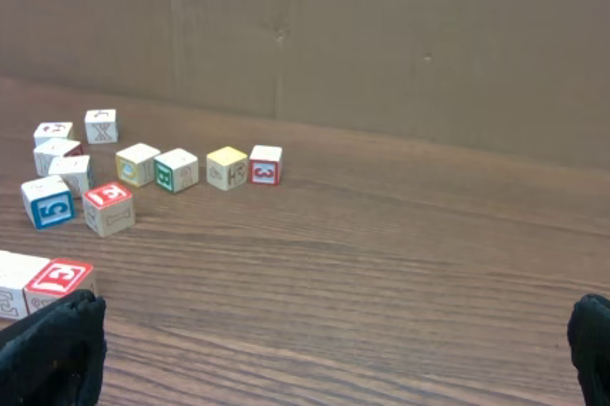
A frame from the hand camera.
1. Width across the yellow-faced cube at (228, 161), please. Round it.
Approximately 4 cm.
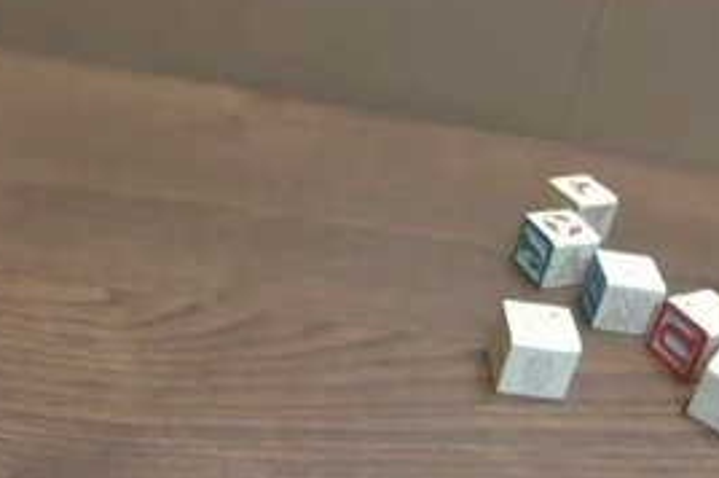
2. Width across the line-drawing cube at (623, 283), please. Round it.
Approximately 4 cm.
